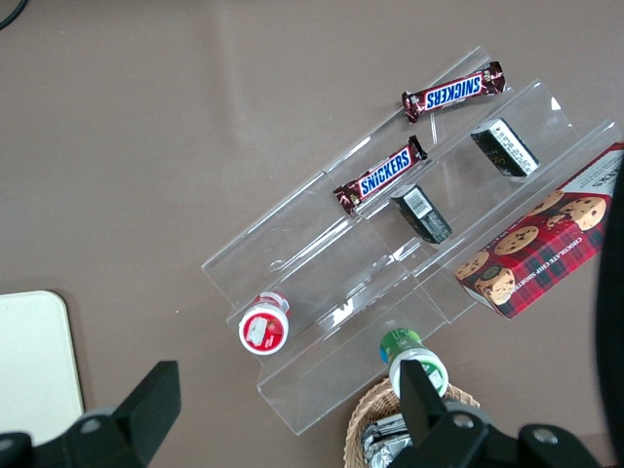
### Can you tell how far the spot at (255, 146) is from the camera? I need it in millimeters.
584mm

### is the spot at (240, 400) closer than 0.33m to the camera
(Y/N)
N

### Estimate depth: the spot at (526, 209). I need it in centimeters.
57.9cm

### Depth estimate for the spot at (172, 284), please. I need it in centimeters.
59.5cm

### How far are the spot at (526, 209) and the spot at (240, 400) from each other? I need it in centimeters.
52.8cm

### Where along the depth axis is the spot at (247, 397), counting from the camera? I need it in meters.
0.612m

